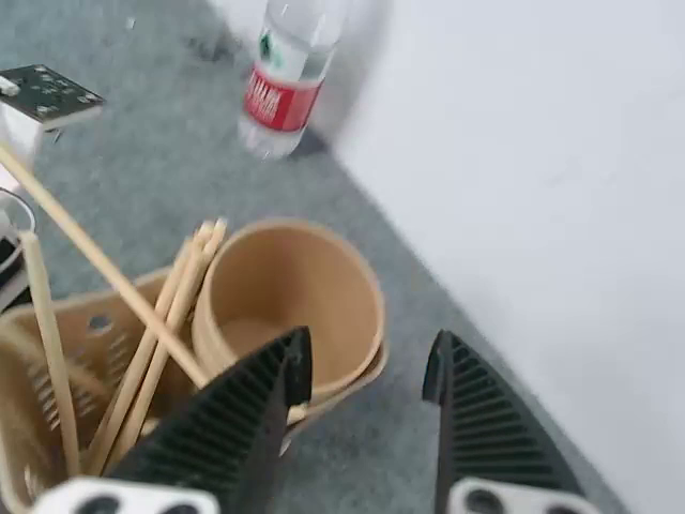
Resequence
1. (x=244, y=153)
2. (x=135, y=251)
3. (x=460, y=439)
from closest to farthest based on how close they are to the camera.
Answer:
(x=460, y=439) → (x=135, y=251) → (x=244, y=153)

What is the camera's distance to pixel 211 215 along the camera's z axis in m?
0.418

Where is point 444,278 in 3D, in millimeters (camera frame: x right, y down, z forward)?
(102, 25, 466)

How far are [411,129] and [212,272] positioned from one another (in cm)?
29.0

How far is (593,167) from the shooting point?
0.342 meters

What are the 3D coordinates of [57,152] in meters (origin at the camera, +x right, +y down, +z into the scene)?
(-0.232, -0.083, 0.403)

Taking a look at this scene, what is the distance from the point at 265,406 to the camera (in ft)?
0.325

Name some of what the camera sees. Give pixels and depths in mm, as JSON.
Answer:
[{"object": "wall", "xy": [514, 161], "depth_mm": 381}, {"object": "paper cups", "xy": [290, 290], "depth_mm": 243}]

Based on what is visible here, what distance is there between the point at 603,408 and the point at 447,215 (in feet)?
0.684

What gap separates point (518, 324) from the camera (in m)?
0.440

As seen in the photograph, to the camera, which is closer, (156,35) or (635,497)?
(635,497)

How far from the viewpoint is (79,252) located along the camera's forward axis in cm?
36.4

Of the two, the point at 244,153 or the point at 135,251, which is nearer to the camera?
the point at 135,251

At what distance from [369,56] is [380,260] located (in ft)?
0.600

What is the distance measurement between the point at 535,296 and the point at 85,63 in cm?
46.6

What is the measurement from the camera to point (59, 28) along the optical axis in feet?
1.574

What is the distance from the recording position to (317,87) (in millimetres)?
432

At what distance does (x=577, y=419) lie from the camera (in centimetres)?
42.9
